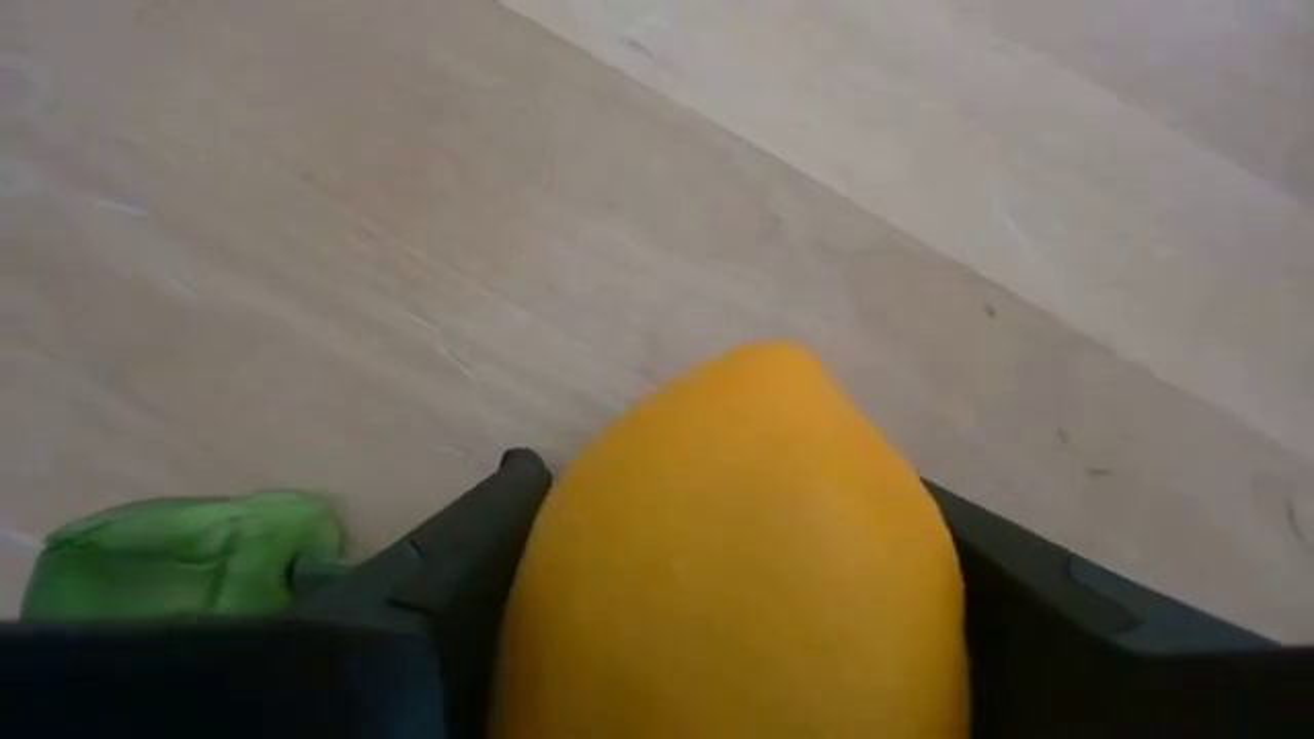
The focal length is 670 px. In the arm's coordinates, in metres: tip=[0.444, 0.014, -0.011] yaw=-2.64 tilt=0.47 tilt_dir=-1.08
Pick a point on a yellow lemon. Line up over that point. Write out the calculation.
Yellow lemon: pixel (731, 555)
Spot straight below the gripper: (726, 486)
Error right in the image ≈ -0.004 m
Error up in the image ≈ -0.003 m
Image right, in the arm's axes = (cos(yaw), sin(yaw)) = (cos(-2.64), sin(-2.64)) = (-0.877, -0.481)
Image up, in the arm's axes = (-sin(yaw), cos(yaw)) = (0.481, -0.877)
Move = error right × image right + error up × image up = -0.004 × (-0.877, -0.481) + (-0.003) × (0.481, -0.877) = (0.002, 0.005) m
Goal = tip + move = (0.444, 0.014) + (0.002, 0.005) = (0.446, 0.019) m
Length of the move = √(0.002² + 0.005²) = 0.005 m
Lined up already (within 0.02 m)? 0.005 < 0.02, so yes
